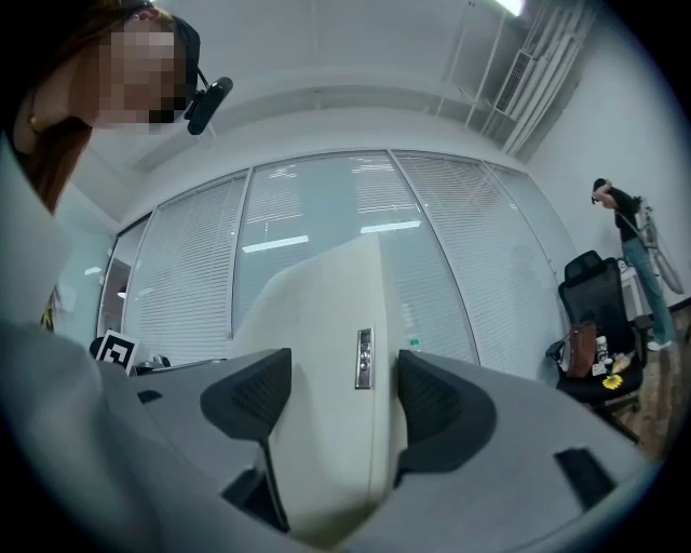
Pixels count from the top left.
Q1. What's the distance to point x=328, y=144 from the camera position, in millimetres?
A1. Approx. 1109 millimetres

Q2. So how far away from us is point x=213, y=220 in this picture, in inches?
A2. Approx. 33.8 inches

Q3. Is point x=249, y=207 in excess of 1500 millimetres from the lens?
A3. No

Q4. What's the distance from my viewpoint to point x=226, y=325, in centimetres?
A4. Approx. 61.5 centimetres

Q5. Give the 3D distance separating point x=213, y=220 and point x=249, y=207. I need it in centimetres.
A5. Approx. 27.7 centimetres

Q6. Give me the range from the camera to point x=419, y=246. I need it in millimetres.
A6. Approx. 792 millimetres

